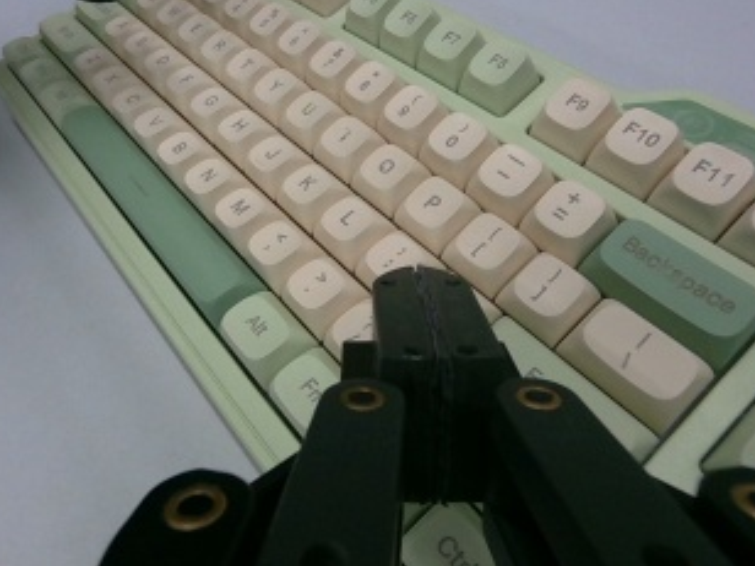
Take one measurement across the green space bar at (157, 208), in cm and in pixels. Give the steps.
Physical size: about 1.7 cm
Edges: (135, 227), (178, 191)
Size in the image = sqrt((178 - 135)^2 + (227 - 191)^2) = 56 px
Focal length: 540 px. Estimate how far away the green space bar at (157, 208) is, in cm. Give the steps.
Depth = focal length * physical size / size in the image = 540 * 1.7 / 56 = 16.4 cm
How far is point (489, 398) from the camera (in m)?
0.071
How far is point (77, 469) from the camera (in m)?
0.155
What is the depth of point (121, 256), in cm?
16.6
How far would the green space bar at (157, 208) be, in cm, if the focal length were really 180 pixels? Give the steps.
Depth = focal length * physical size / size in the image = 180 * 1.7 / 56 = 5.5 cm
